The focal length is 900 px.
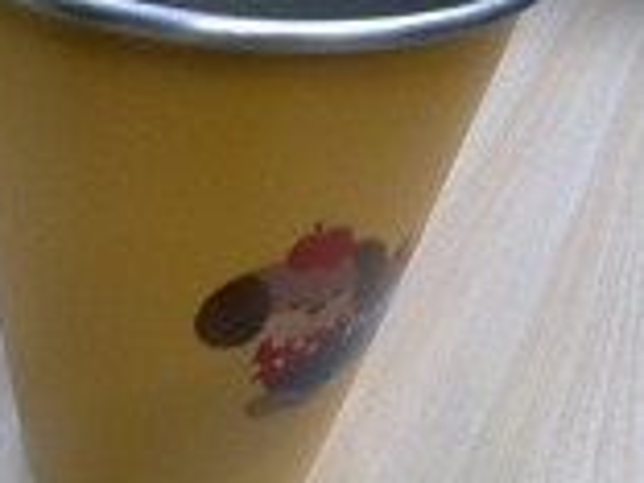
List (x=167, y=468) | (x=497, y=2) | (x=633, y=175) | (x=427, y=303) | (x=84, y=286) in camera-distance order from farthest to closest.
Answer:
1. (x=633, y=175)
2. (x=427, y=303)
3. (x=167, y=468)
4. (x=84, y=286)
5. (x=497, y=2)

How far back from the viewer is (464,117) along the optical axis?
11.1cm

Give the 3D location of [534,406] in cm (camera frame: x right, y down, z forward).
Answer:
(4.4, 3.5, 20.5)

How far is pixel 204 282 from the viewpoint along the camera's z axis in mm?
108

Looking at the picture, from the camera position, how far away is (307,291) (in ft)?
0.375

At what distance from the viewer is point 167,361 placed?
0.120 meters

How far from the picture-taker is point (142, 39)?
8.2cm

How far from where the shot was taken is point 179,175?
95 millimetres

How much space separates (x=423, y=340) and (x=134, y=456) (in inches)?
3.57

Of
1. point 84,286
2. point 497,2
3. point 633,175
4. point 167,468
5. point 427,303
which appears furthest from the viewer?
point 633,175

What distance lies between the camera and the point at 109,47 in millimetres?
83

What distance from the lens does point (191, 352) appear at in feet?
0.389

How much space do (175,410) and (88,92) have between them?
56 millimetres

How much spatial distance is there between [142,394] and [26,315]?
0.020 meters

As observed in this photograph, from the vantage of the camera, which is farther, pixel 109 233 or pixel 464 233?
pixel 464 233

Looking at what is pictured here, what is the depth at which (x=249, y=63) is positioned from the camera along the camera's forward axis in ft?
0.275

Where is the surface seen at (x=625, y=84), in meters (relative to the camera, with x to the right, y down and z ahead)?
(0.101, -0.054, 0.319)

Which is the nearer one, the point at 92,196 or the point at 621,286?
the point at 92,196

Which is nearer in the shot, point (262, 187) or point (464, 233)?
point (262, 187)

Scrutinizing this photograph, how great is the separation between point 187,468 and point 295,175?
63 mm

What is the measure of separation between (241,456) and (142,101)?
72 mm

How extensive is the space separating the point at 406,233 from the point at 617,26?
0.866ft

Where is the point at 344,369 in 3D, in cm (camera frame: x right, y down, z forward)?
(0.3, 1.9, 14.1)
